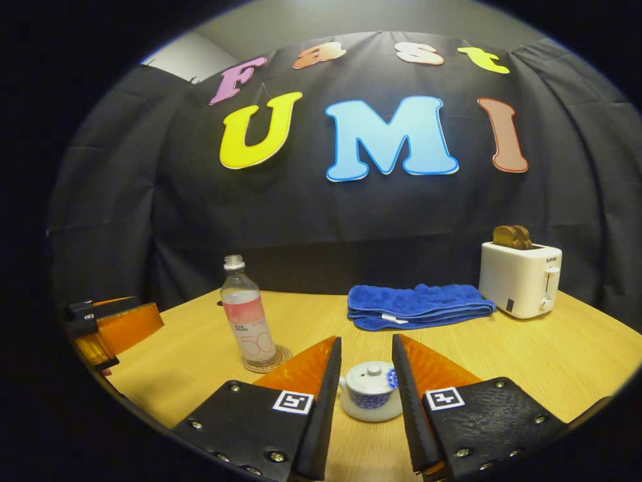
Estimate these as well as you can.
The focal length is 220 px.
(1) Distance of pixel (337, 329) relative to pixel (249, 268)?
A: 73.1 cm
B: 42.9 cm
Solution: B
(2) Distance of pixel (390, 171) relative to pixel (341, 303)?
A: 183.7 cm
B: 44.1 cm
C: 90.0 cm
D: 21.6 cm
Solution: B
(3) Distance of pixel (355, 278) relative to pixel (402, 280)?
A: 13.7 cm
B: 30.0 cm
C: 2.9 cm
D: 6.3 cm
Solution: A
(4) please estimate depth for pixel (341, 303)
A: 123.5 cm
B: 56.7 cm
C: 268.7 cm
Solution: B
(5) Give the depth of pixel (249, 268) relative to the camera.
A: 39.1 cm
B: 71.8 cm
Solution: B
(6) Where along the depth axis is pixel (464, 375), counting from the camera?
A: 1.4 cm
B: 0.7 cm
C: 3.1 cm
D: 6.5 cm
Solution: D
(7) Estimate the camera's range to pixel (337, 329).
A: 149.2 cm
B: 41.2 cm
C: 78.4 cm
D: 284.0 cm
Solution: B
